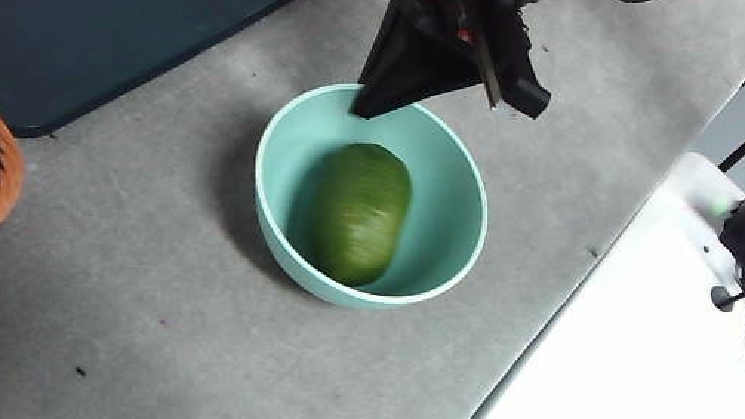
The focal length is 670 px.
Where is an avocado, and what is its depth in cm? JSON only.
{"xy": [362, 196], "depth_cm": 34.1}
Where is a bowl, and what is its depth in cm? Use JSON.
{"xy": [448, 215], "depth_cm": 36.9}
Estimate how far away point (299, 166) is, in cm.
36.8
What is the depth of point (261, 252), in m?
0.360
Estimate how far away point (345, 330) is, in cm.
36.2
